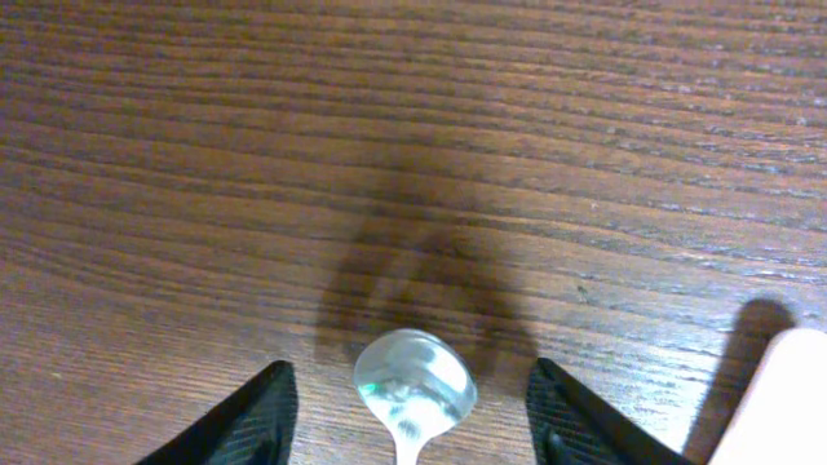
How far do the arm's fingertips sit from the small silver metal spoon at <414, 379>? A rough figure will do. Tell me briefly.
Answer: roughly 0.01 m
